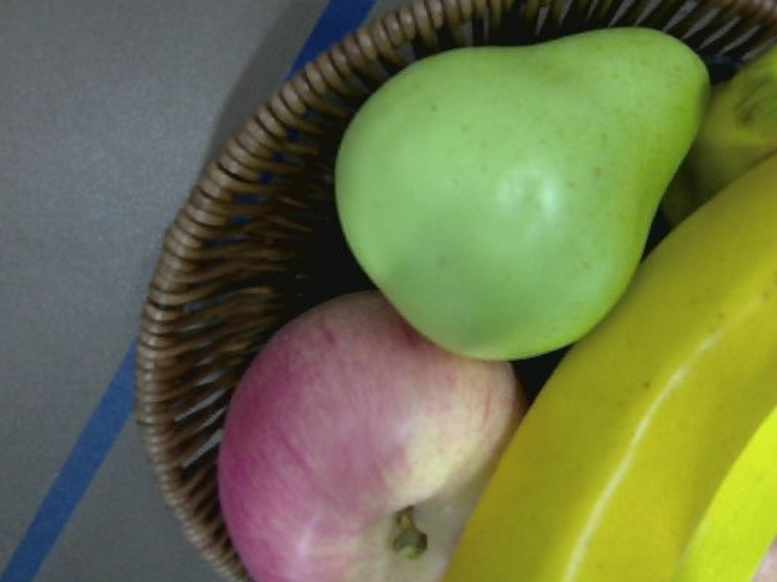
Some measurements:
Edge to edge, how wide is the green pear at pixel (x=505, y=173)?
To fit around the green pear at pixel (x=505, y=173), the fingers should spread 6.5 cm.
